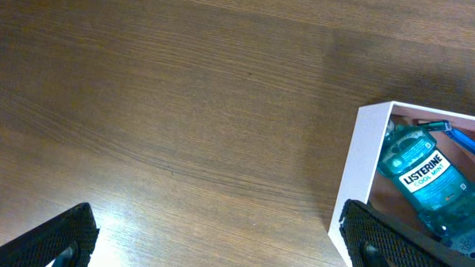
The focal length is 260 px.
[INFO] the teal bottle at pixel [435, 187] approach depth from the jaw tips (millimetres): 180
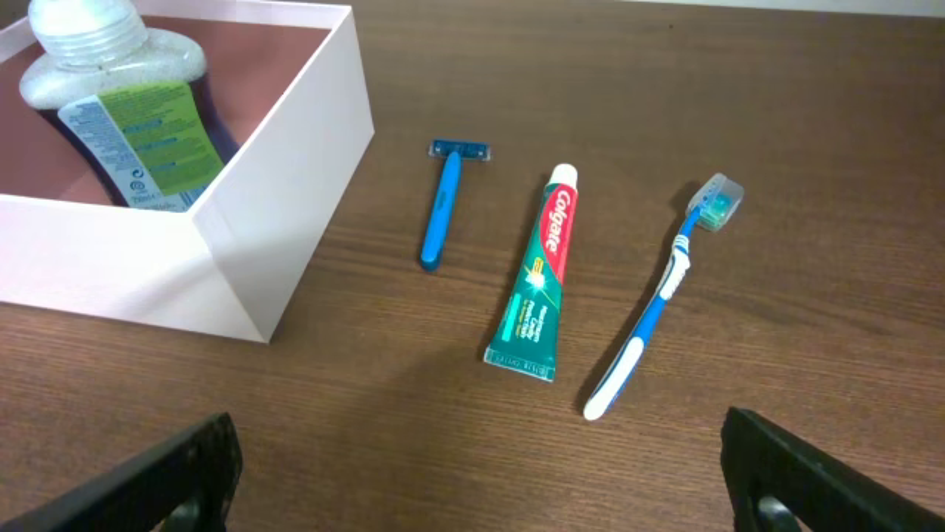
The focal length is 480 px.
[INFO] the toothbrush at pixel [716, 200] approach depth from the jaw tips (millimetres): 215
